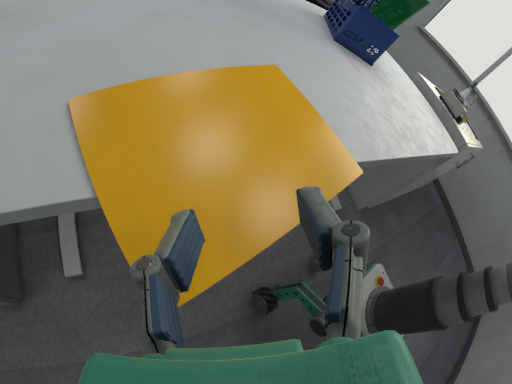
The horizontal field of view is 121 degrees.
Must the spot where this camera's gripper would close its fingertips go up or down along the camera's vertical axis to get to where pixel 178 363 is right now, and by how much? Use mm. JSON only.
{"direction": "down", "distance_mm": 17}

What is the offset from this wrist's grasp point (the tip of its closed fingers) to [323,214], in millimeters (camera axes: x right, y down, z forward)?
(33, -8, -26)

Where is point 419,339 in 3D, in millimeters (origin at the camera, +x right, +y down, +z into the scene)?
(1153, 1041, 1211)

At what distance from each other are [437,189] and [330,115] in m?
2.80

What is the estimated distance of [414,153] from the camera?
1.559 feet

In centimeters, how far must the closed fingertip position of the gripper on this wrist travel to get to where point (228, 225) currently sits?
7.9

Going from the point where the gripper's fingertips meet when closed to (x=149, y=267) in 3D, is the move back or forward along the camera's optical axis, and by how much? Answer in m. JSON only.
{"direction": "back", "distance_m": 0.037}

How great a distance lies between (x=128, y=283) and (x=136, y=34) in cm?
79.2

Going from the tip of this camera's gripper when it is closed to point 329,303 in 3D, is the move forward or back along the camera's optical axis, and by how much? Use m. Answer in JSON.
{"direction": "back", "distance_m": 0.064}

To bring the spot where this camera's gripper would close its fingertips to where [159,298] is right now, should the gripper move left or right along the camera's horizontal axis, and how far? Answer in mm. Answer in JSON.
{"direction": "left", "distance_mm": 30}

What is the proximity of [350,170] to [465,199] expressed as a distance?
280.3 centimetres

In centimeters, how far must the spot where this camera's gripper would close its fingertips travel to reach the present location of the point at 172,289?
5.0

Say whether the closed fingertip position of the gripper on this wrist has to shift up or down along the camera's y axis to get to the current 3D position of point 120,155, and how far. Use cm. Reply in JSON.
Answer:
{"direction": "up", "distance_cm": 4.9}

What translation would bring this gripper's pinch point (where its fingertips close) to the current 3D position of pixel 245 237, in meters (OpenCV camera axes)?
(-0.005, 0.021, 0.077)

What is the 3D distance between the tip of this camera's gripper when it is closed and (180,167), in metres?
0.11

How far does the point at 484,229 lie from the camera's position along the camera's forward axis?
1816mm

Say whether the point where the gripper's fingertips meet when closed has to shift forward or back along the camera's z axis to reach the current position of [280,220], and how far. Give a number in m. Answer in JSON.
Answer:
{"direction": "forward", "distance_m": 0.101}

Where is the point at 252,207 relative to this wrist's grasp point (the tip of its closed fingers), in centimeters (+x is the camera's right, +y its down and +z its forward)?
(0.1, -0.4, 9.4)

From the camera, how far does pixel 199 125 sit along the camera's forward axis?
23.6cm

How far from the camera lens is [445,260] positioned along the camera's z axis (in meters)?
1.78
